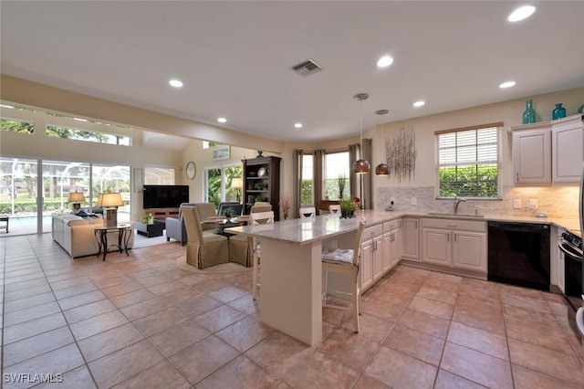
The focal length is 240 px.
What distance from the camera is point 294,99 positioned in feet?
12.2

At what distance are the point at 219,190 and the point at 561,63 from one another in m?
8.83

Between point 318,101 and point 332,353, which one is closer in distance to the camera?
point 332,353

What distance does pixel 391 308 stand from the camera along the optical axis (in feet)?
8.89

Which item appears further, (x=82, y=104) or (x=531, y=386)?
(x=82, y=104)

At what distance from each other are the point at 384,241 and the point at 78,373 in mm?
3396

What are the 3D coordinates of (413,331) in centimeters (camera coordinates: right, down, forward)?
(114, 128, 227)

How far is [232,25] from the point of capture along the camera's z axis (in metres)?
2.05

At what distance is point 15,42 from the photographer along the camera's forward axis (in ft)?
7.52

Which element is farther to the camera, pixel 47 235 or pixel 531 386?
pixel 47 235

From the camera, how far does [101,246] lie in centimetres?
493

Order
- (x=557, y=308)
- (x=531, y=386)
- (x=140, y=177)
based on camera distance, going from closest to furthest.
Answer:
(x=531, y=386)
(x=557, y=308)
(x=140, y=177)

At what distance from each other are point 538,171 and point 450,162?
1.14m

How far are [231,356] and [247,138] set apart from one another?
15.8 feet

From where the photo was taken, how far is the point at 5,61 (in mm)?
2619

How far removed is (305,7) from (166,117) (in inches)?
138

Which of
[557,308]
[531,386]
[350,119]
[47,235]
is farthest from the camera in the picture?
[47,235]

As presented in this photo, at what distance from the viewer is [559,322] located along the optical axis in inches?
93.7

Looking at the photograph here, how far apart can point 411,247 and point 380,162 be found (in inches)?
70.4

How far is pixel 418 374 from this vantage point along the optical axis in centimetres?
173

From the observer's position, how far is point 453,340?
2.13 m

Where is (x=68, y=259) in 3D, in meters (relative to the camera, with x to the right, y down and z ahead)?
(-4.18, 1.22, 4.52)

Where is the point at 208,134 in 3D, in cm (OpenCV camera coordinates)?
(-175, -125, 505)
